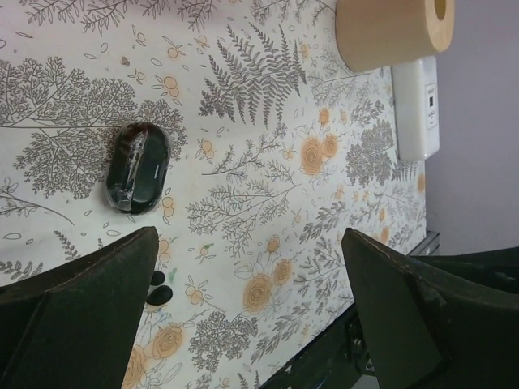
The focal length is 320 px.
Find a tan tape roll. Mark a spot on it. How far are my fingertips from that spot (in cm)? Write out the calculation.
Where the fingertips would meet: pixel (250, 236), depth ~ 14.9 cm
Tan tape roll: pixel (381, 32), depth ~ 36.4 cm
Forward = object depth - fingertip depth = 36.4 - 14.9 = 21.5 cm
Right of the fingertips ~ 15.0 cm
Down from the fingertips ~ -20.8 cm
Straight-line distance = sqrt(forward**2 + right**2 + down**2) = sqrt(21.5**2 + 15.0**2 + (-20.8)**2) = 33.5 cm
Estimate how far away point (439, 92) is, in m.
0.625
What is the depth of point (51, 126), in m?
0.200
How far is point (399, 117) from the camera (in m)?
0.529
